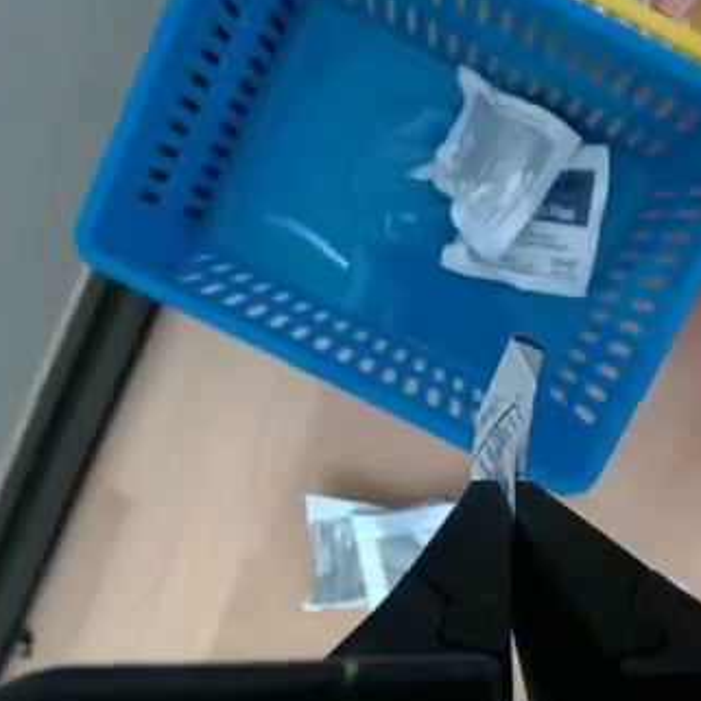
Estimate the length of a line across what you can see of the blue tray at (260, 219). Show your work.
True size ≈ 14.8 cm
Edges: (153, 46), (688, 306)
Size in the image = √((688 - 153)² + (306 - 46)²) = 595 px
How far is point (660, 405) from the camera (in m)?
0.240
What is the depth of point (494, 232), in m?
0.220
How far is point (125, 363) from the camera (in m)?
0.231
